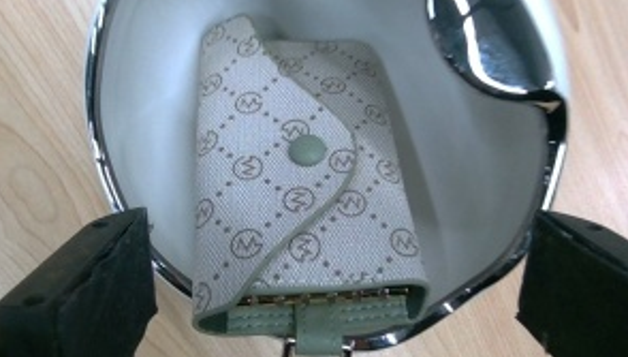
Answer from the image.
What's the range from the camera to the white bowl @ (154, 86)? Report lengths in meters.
0.15 m
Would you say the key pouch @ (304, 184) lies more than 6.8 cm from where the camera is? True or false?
true
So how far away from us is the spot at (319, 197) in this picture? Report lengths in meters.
0.12 m
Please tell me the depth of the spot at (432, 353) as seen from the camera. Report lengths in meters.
0.23 m
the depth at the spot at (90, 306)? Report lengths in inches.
3 in
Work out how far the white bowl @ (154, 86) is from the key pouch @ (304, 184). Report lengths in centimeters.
6 cm
